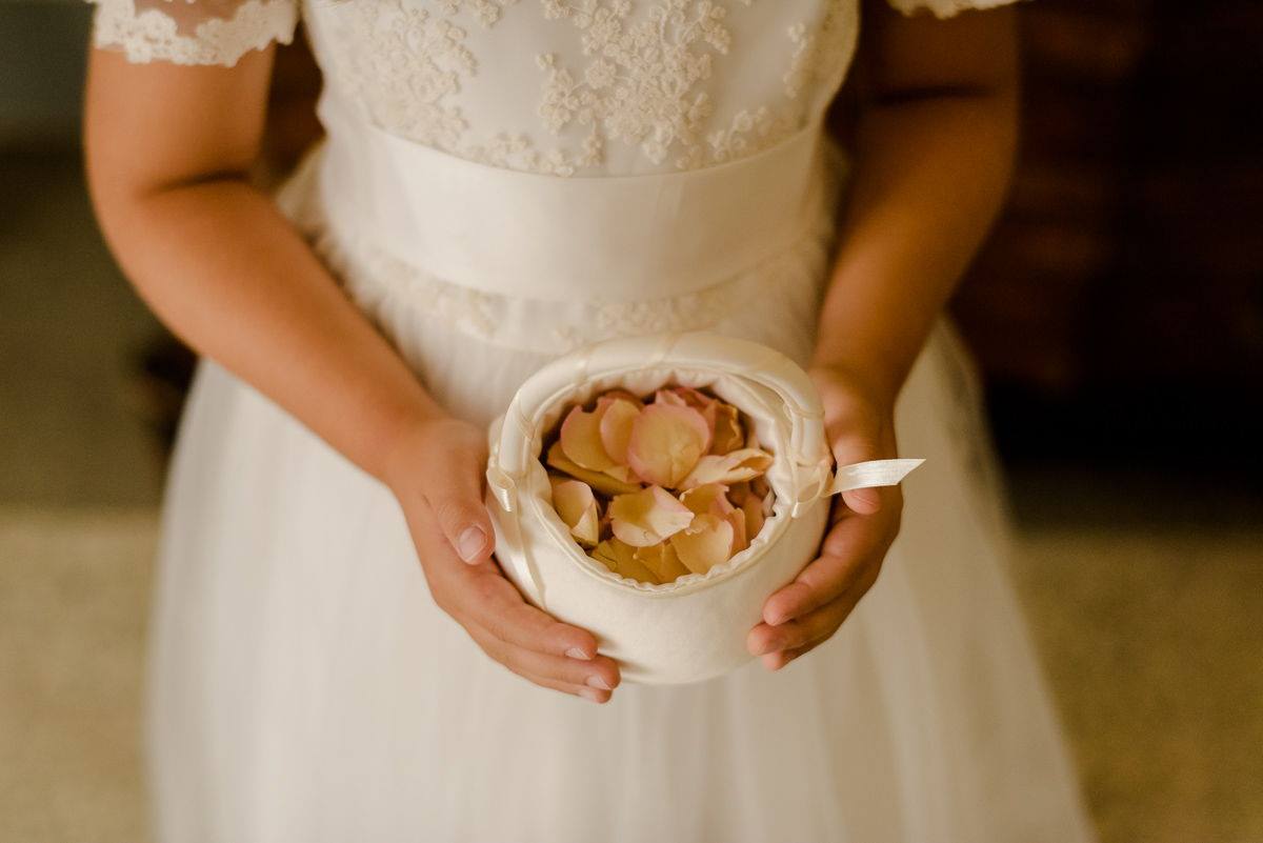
Prompt: Can you tell how far the satin ribbon at (x=564, y=216) is from the camera? Answer in a sentence.
Response: Its depth is about 0.68 metres.

Prompt: Depth reading at the white fabric basket at (x=688, y=602)? Answer in a sentence.
Response: It's roughly 0.58 metres from the lens.

Prompt: Estimate the camera's range to the point at (x=122, y=9). Answer in a sentence.
Response: I'd say 0.62 metres.

